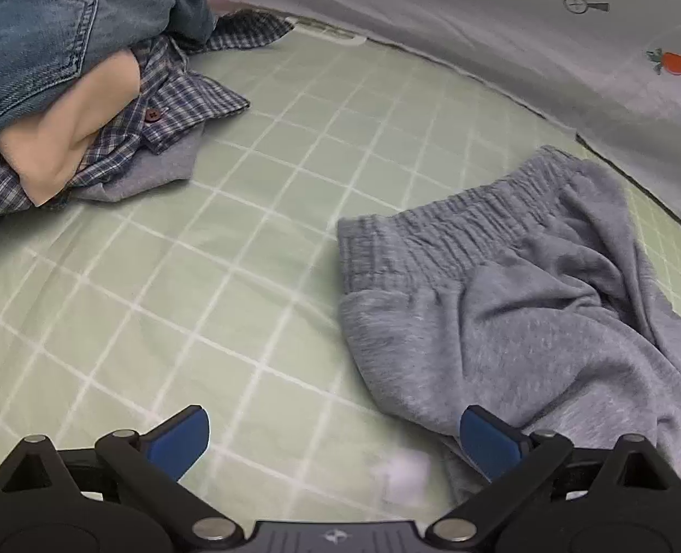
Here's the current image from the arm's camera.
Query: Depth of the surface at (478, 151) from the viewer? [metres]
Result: Roughly 0.345 metres.
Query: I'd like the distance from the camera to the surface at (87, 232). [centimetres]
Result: The camera is 21.2 centimetres from the surface at (87, 232).
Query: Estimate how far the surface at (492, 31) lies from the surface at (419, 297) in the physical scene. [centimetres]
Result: That's roughly 35.8 centimetres.
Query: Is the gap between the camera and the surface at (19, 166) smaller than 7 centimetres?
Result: No.
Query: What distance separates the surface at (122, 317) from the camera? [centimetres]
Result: 19.1 centimetres, roughly.
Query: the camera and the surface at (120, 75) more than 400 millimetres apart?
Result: No.
